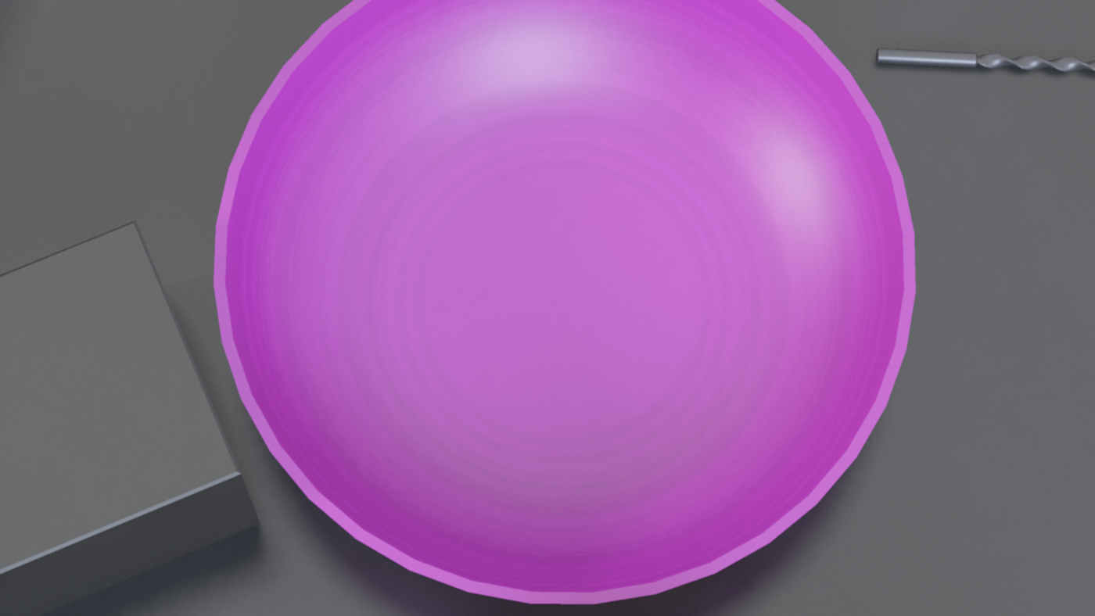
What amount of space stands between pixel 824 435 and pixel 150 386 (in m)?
0.18

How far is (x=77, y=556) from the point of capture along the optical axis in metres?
0.82

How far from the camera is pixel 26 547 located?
0.81 m

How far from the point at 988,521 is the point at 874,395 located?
6.1cm

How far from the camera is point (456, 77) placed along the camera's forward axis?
35.14 inches

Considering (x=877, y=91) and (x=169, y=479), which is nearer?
(x=169, y=479)

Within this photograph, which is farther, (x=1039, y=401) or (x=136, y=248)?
(x=1039, y=401)

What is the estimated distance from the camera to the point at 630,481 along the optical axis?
2.853 ft

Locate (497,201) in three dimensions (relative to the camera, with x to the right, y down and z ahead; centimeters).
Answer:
(-1.4, -3.0, 89.4)

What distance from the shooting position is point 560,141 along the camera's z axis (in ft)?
2.95

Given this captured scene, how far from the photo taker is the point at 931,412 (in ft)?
2.90

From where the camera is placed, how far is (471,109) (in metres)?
0.90

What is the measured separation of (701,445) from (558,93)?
108mm

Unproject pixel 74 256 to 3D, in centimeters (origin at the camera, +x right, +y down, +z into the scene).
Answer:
(-12.2, -1.3, 82.9)

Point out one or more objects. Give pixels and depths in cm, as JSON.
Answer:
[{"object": "bowl", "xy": [565, 284], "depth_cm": 88.8}]

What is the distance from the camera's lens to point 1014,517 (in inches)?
34.43

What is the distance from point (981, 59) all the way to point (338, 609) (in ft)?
0.78
